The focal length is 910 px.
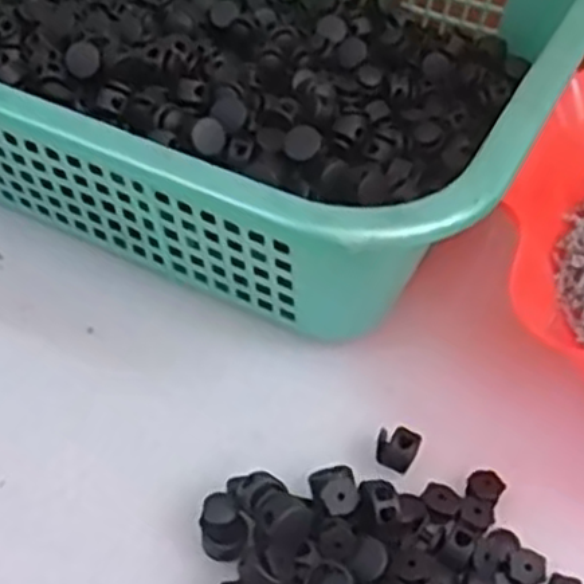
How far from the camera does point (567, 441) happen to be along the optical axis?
374mm

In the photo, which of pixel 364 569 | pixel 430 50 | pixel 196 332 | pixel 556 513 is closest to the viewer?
pixel 364 569

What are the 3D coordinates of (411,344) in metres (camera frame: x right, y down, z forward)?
(0.051, 0.023, 0.396)

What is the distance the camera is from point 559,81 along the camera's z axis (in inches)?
14.57

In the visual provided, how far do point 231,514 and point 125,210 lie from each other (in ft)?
0.45

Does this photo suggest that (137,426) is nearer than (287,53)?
Yes

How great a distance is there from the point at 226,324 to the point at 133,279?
0.05 m

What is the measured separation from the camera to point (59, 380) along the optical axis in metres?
0.38

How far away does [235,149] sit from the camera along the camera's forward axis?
1.320ft

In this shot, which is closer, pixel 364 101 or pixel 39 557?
pixel 39 557

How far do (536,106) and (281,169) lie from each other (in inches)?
4.38

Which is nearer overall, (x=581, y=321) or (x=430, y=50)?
(x=581, y=321)

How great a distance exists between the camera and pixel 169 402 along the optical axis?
38.0 cm

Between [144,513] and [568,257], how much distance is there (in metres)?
0.22

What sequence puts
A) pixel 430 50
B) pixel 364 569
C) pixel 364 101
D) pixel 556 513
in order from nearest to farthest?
pixel 364 569, pixel 556 513, pixel 364 101, pixel 430 50

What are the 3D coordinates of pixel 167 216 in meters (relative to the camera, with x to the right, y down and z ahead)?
(-0.051, -0.030, 0.369)

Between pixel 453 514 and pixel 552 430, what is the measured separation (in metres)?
0.06

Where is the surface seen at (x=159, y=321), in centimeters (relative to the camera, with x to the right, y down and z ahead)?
(-6.0, 1.4, 40.8)

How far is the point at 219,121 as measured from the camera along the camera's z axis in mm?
401

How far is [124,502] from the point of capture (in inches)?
13.67

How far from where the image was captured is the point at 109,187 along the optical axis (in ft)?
1.23

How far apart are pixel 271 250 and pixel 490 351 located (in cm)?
11.1

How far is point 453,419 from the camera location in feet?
1.24
